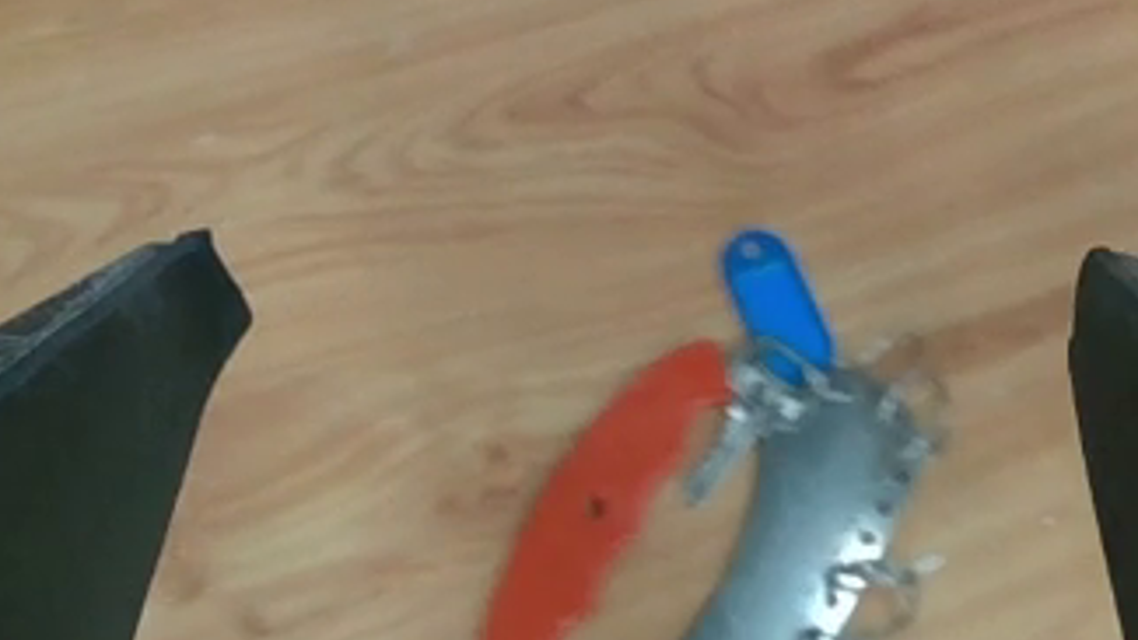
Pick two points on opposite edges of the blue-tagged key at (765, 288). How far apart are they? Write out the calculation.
Physical size: about 4.5 cm
Endpoints: (743, 236), (804, 378)
Apparent size = sqrt((804 - 743)^2 + (378 - 236)^2) = 155 px
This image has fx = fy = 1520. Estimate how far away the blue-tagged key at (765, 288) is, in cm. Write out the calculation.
Depth = focal length * physical size / apparent size = 1520 * 4.5 / 155 = 44.1 cm
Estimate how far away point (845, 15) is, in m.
0.485
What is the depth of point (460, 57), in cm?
46.8
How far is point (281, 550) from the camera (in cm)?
40.9
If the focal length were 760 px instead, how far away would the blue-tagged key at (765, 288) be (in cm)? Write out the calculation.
Depth = focal length * physical size / apparent size = 760 * 4.5 / 155 = 22.1 cm
